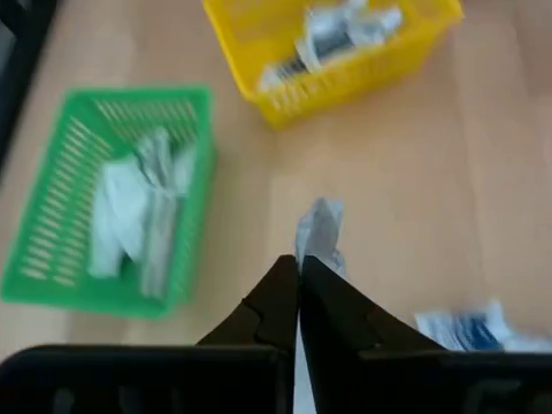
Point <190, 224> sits 24.0 centimeters from the camera.
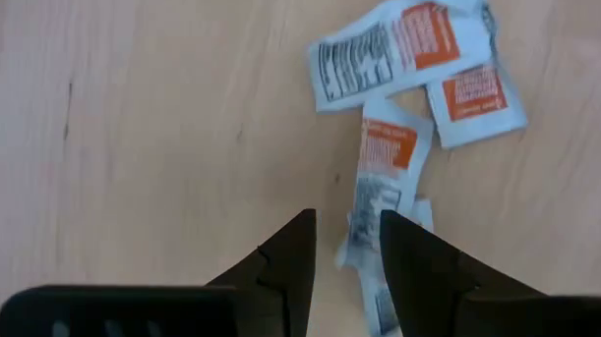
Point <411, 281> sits 7.5 centimeters from the camera.
